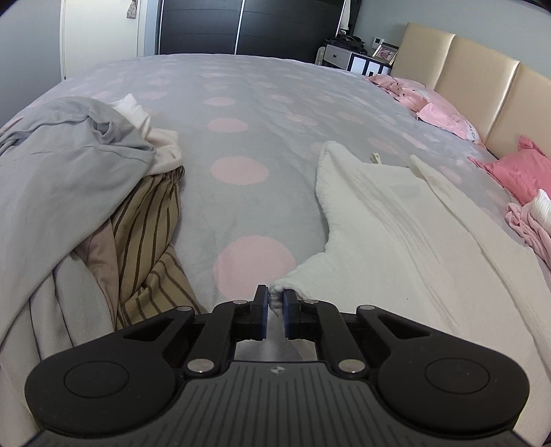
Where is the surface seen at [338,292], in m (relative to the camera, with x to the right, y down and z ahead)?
(0.046, 0.047, 0.185)

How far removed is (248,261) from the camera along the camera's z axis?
8.88 inches

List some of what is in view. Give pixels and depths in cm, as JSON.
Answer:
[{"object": "dark wardrobe", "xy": [240, 27], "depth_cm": 168.4}, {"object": "white textured garment", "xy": [406, 220], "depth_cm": 26.6}, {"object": "beige headboard", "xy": [464, 82], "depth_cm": 92.9}]

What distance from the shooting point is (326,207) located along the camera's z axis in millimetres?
278

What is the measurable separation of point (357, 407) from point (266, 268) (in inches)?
7.08

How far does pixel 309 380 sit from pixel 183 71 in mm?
947

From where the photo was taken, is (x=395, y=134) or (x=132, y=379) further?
(x=395, y=134)

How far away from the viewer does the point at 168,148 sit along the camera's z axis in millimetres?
261

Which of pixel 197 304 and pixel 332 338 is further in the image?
pixel 197 304

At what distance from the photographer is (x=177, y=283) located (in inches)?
6.85

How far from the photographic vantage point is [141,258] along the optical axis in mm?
172

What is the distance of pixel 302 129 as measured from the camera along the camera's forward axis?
47.2cm

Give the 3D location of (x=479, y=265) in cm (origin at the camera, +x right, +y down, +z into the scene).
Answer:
(28.6, 5.1, 27.9)

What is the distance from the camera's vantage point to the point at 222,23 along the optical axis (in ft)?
5.329

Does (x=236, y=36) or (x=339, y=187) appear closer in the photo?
(x=339, y=187)

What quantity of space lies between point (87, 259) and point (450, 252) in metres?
0.390

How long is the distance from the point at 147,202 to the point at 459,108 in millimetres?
1504

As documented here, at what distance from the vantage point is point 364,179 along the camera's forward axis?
0.311m
